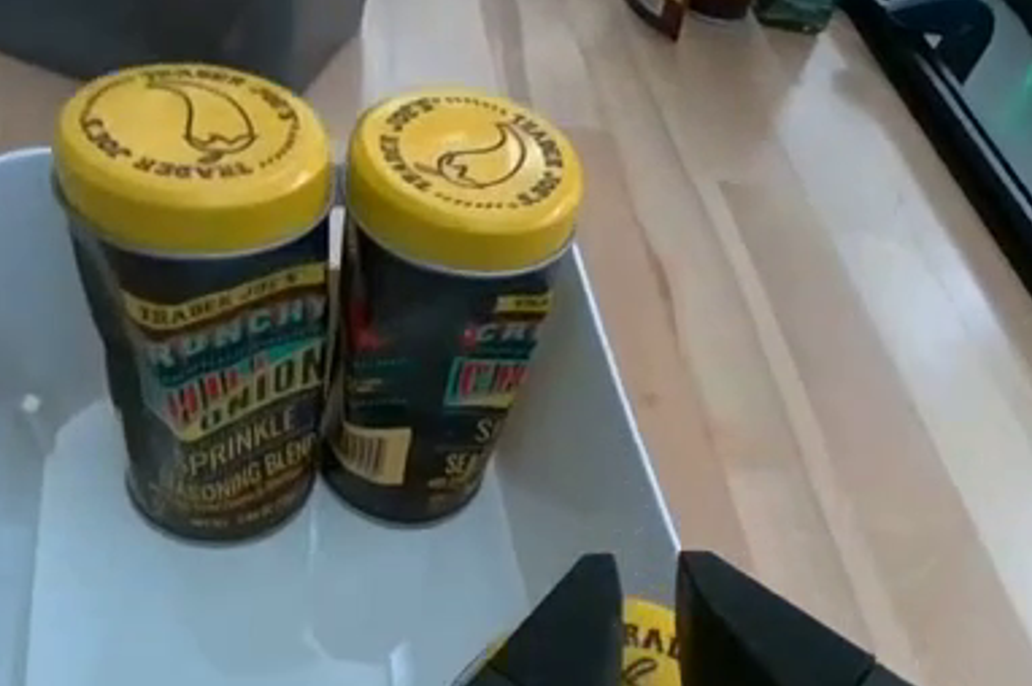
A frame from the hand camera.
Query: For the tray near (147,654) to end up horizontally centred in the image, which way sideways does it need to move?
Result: right
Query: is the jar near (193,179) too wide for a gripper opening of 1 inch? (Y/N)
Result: Y
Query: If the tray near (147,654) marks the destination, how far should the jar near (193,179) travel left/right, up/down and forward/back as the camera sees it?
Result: 1.4 inches to the left, 3.8 inches down, 2.4 inches forward
